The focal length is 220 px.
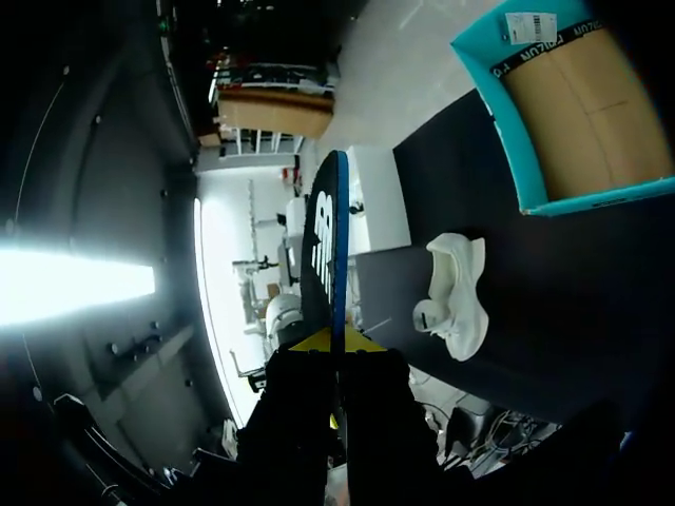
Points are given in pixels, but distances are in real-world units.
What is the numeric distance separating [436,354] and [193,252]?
16.197 feet

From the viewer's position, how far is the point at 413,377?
1759mm

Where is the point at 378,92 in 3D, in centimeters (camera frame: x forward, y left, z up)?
(182.3, -40.2, 156.0)

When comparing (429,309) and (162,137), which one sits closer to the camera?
(429,309)

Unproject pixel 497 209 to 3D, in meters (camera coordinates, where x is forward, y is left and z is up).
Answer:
(0.353, -0.312, 0.076)

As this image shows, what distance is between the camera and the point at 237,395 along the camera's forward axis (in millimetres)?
4081

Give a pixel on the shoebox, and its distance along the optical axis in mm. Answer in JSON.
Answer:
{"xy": [496, 115], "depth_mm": 195}

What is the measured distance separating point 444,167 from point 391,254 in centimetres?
34.5

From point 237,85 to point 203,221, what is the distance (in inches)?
118.32

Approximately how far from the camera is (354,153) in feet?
1.913

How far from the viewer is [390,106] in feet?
5.563

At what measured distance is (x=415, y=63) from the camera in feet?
4.151

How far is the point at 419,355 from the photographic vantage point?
60.9 cm

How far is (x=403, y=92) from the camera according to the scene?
149.7 cm

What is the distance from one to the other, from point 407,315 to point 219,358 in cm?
504.8

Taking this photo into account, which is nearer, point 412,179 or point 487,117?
point 487,117

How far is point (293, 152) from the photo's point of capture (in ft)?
15.601

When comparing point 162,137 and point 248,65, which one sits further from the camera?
point 162,137

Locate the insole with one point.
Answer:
(329,236)
